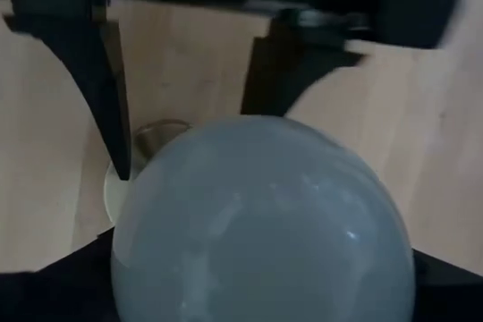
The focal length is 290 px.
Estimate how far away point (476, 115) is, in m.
0.29
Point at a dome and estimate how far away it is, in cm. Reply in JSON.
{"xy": [262, 223], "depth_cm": 5.6}
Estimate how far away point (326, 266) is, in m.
0.06
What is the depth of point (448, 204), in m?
0.30
